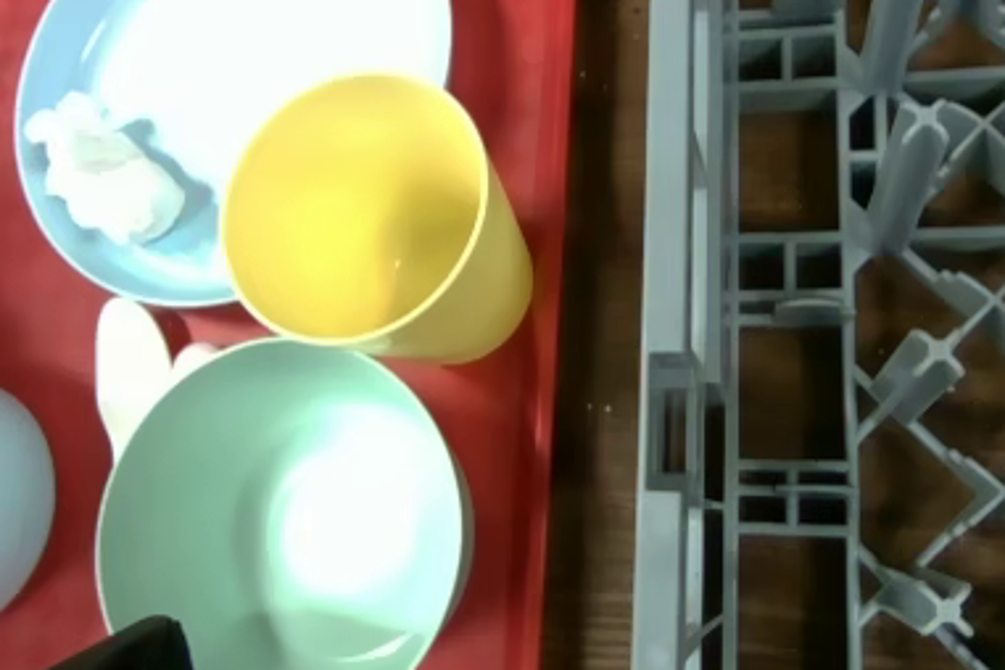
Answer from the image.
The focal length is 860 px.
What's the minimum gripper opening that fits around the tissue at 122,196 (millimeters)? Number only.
34
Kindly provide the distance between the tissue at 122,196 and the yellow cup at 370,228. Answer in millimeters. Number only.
112
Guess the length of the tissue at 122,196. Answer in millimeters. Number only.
65
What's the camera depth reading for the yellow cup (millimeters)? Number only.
276
